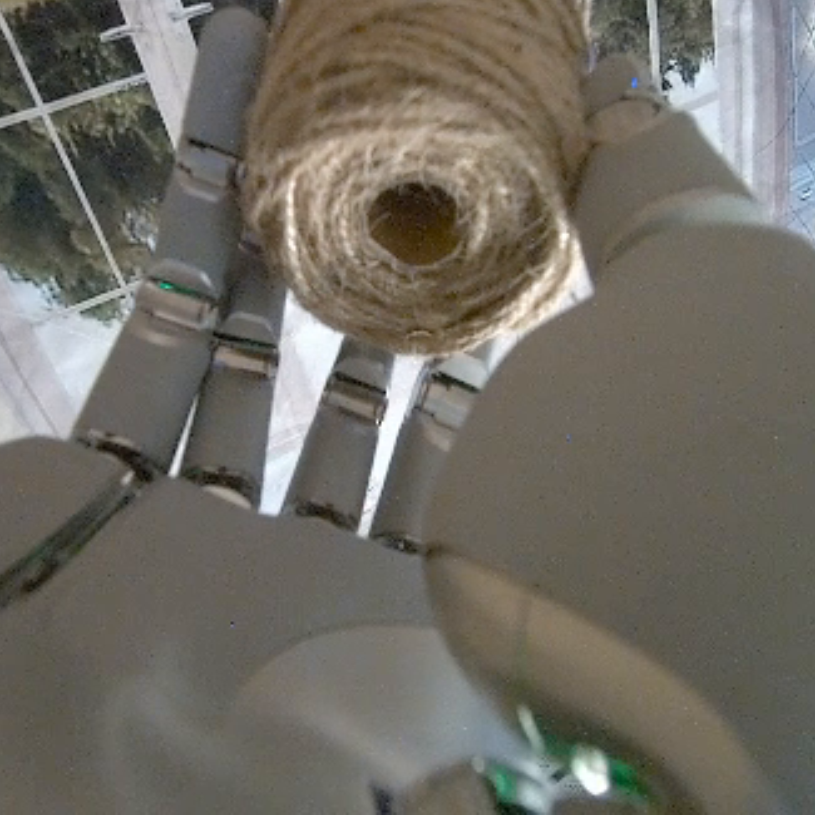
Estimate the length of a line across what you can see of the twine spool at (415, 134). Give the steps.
Physical span ≈ 5.4 cm
Opposite edges: (249, 134), (583, 134)
Span in pixels = 583 - 249 = 334 px
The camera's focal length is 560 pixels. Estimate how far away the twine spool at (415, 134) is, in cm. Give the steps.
Distance from the camera = focal length · physical span / span in pixels = 560 · 5.4 / 334 = 9.1 cm
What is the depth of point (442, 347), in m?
0.115
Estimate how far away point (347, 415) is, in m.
0.137
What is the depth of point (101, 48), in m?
0.400
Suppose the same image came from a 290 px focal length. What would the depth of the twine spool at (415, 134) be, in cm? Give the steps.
Distance from the camera = focal length · physical span / span in pixels = 290 · 5.4 / 334 = 4.7 cm
